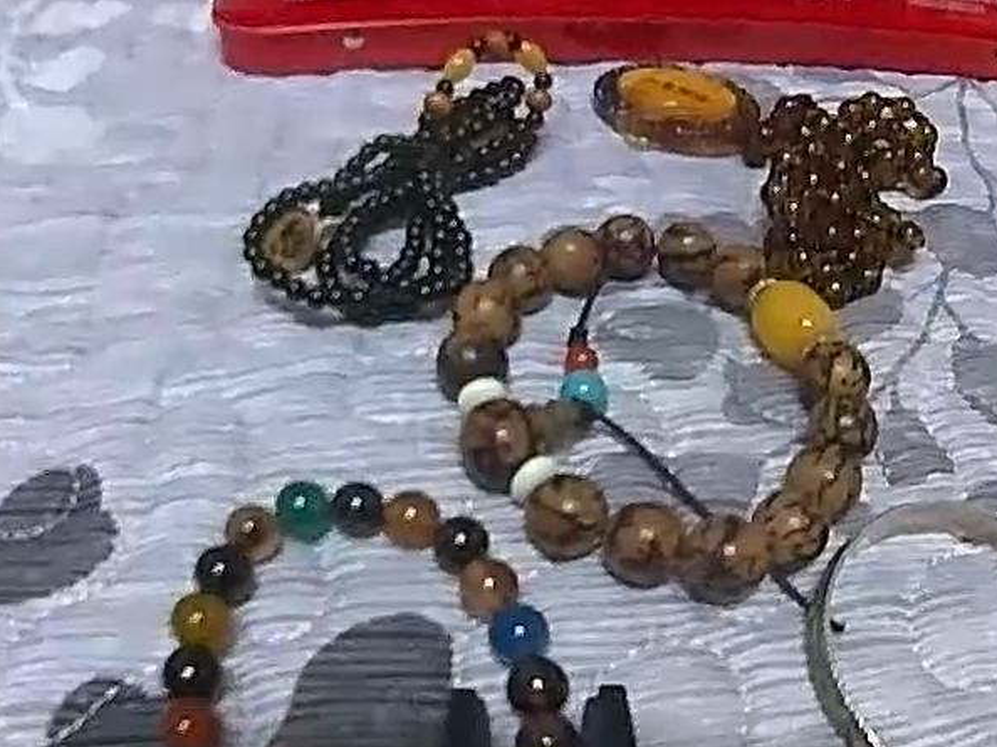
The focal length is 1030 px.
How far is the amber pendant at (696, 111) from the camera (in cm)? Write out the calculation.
Real size ≈ 3.8 cm
Opposite edges: (595, 99), (761, 120)
Size in pixels = sqrt((761 - 595)^2 + (120 - 99)^2) = 167 px
Depth = focal length * real size / size in pixels = 1030 * 3.8 / 167 = 23.4 cm
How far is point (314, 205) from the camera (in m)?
0.178
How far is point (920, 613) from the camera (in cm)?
14.3
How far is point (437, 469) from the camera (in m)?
0.154
